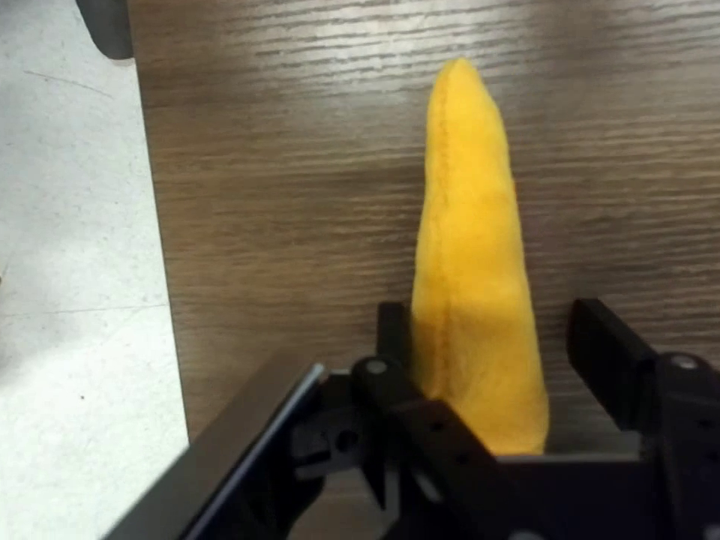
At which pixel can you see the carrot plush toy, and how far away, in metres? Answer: <475, 254>, 0.144m
